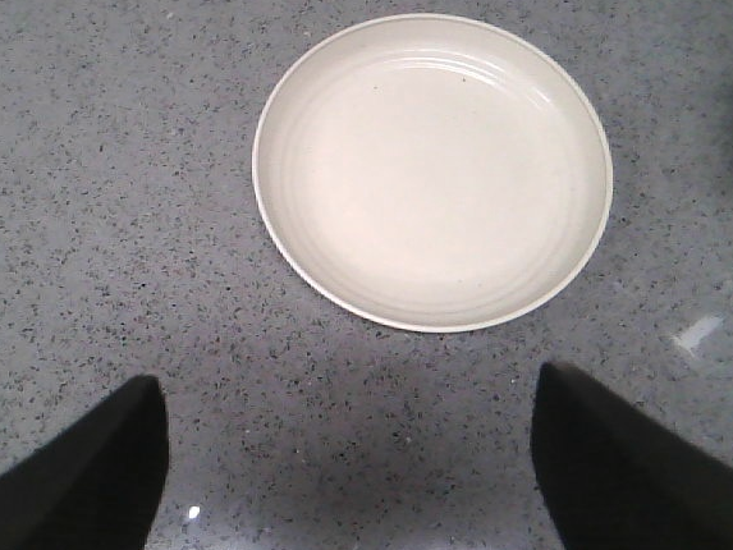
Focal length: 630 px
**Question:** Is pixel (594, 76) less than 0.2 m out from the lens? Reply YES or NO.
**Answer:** NO

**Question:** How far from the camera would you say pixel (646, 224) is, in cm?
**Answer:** roughly 36.8 cm

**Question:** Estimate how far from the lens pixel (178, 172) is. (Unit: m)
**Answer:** roughly 0.370 m

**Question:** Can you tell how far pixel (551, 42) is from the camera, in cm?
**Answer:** roughly 40.9 cm

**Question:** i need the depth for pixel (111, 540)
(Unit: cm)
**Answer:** roughly 9.4 cm

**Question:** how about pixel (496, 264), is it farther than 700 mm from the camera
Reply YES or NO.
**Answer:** NO

